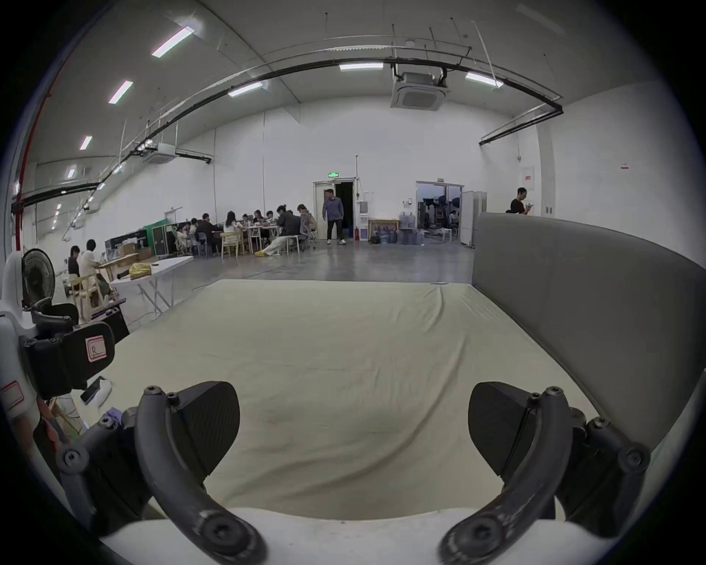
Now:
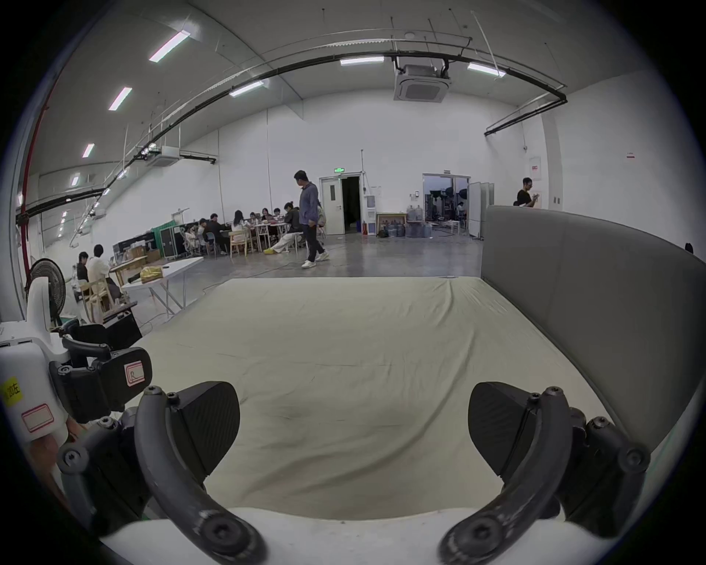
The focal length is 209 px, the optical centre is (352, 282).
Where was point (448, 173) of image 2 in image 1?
[442, 181]
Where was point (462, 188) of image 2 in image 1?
[454, 197]
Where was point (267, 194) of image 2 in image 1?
[261, 196]
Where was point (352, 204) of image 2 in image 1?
[345, 209]
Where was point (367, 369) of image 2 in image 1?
[355, 373]
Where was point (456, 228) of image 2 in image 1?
[448, 236]
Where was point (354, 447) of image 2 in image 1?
[341, 453]
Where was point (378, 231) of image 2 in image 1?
[370, 237]
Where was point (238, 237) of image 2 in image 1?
[230, 238]
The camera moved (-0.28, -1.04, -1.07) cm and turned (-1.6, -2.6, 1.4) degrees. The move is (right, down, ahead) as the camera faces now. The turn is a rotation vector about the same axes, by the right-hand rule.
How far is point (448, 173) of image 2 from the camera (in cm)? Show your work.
Match in image 1: (442, 181)
Lens distortion: too large to triangulate
Depth ≈ 591.3 cm
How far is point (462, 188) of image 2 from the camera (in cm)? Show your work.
Match in image 1: (454, 197)
Lens distortion: too large to triangulate
Depth ≈ 629.5 cm
